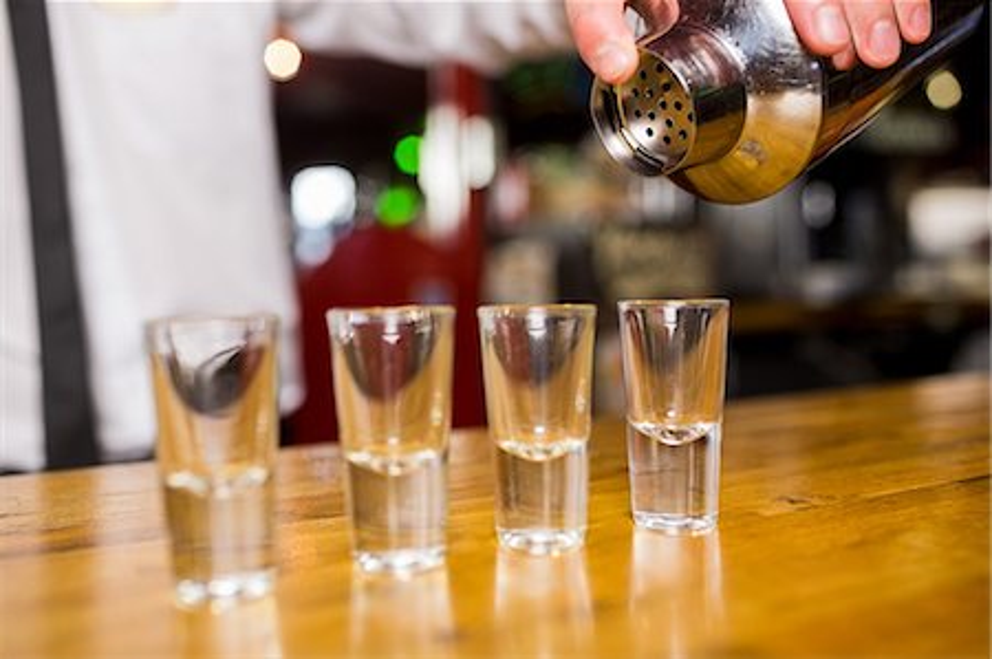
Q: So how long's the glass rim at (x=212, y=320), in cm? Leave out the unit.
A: 4.2
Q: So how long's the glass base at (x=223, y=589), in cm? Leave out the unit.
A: 3.2
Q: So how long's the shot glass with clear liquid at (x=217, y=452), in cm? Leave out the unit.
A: 9.0
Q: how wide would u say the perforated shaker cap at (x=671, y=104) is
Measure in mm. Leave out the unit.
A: 58
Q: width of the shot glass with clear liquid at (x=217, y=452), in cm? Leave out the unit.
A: 3.7
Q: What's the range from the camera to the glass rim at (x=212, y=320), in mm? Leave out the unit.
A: 527
